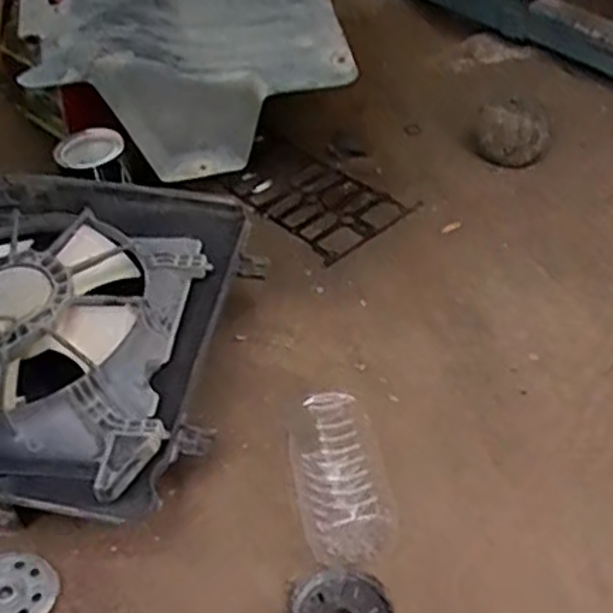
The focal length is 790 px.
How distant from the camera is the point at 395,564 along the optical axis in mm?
851

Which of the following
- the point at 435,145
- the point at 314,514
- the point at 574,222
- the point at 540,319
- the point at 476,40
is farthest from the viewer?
the point at 476,40

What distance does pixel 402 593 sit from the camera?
2.725 feet

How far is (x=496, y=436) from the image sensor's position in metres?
0.978

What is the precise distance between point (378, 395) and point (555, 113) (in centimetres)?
70.6

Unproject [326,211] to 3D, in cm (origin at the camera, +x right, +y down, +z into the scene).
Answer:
(3.2, -15.4, 128.5)

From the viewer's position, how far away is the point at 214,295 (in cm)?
104.4

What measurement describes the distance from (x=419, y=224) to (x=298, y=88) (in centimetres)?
28.2

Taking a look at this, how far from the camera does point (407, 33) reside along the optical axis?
1.722m

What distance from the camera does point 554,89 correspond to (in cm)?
149.3

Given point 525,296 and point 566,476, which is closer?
point 566,476

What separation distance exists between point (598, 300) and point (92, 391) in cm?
69.1

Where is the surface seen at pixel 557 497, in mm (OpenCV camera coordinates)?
(283, 216, 922)

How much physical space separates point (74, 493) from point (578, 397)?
61.6 cm

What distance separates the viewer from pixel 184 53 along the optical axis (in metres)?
1.161

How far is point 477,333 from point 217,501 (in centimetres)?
42.0

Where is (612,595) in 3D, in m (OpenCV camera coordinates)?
(0.312, 0.295, 0.840)

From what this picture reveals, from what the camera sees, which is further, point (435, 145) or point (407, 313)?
point (435, 145)

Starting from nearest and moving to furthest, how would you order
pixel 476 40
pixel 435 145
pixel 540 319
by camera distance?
pixel 540 319 < pixel 435 145 < pixel 476 40

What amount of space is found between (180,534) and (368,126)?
848 millimetres

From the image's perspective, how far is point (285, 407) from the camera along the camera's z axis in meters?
0.999

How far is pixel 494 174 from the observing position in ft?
4.340

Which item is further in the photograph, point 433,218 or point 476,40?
point 476,40
